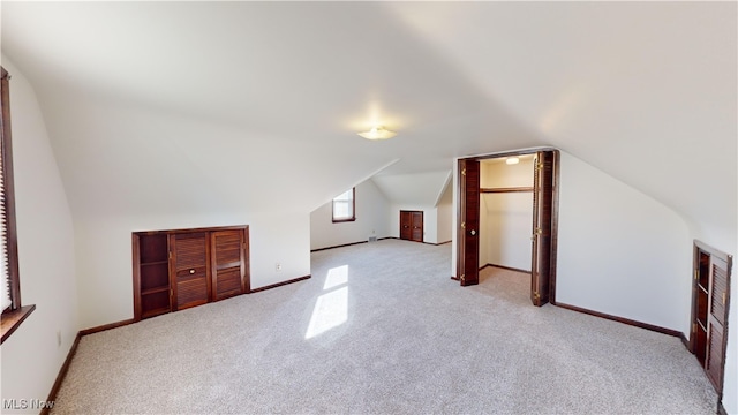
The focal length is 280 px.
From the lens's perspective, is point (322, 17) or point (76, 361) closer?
point (322, 17)

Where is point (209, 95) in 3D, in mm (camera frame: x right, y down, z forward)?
(-1006, -708, 1753)

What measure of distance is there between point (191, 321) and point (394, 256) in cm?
407

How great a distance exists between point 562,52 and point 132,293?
14.1 feet

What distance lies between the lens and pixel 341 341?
8.87ft

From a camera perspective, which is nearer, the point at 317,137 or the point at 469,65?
the point at 469,65

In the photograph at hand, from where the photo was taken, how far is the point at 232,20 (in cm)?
106

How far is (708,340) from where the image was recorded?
7.04 ft

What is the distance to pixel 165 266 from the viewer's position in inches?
136

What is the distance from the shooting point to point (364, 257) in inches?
244

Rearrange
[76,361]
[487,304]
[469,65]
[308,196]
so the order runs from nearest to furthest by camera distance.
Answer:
[469,65] → [76,361] → [487,304] → [308,196]

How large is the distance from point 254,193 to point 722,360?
442cm

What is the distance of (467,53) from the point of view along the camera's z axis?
1227 millimetres

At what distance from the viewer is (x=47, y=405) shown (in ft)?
6.06

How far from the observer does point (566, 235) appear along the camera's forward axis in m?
3.50

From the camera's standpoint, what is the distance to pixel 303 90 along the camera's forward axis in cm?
171

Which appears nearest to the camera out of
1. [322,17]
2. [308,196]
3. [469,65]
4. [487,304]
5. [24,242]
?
[322,17]

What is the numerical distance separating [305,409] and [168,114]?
2335 millimetres

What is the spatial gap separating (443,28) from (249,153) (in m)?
2.42

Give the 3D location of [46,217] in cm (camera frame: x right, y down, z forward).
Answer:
(-244, 7, 211)

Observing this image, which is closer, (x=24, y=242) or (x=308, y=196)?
(x=24, y=242)

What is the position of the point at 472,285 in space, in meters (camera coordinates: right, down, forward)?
(1.61, 1.22, 4.35)

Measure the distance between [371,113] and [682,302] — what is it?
3560mm
